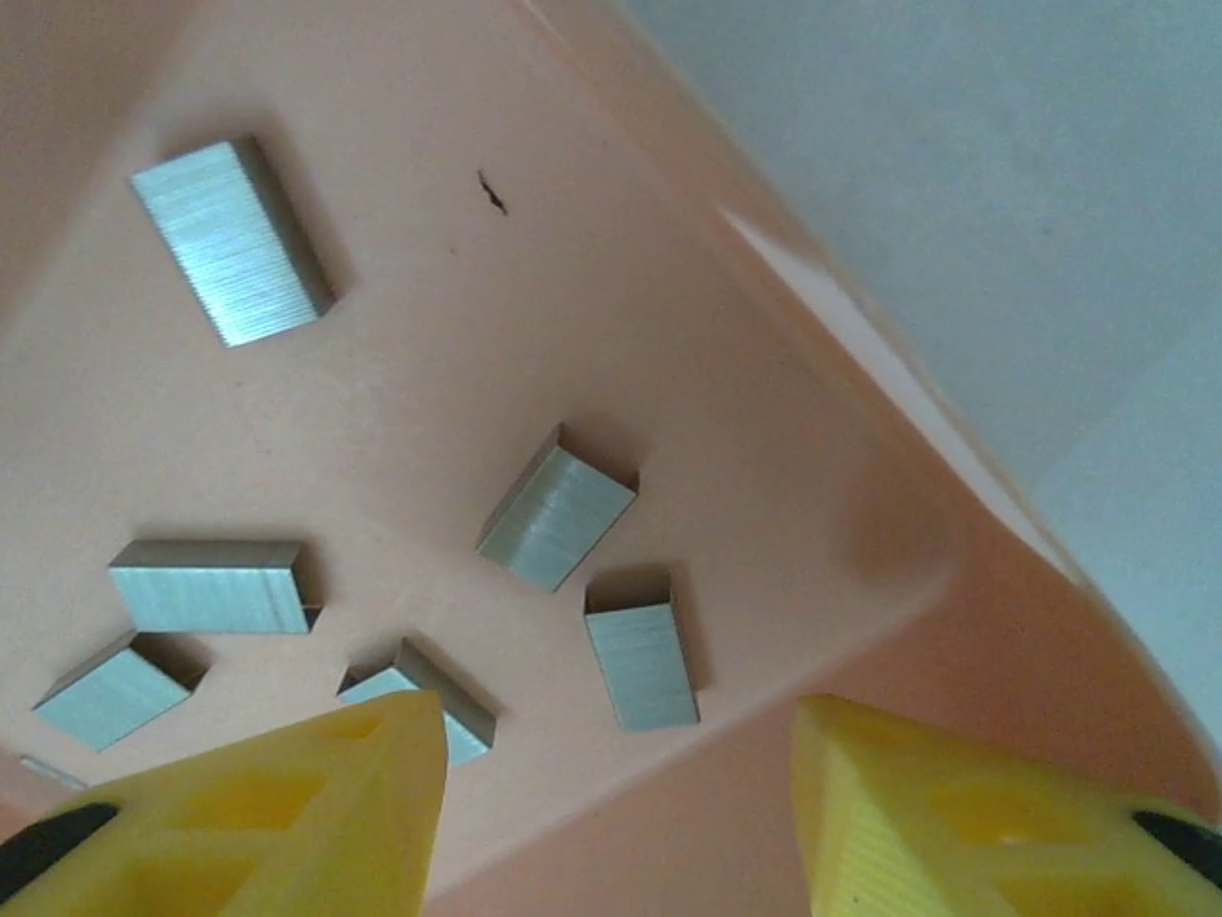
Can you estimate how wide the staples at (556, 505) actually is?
0.013 meters
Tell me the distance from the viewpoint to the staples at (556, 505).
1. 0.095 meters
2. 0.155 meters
1
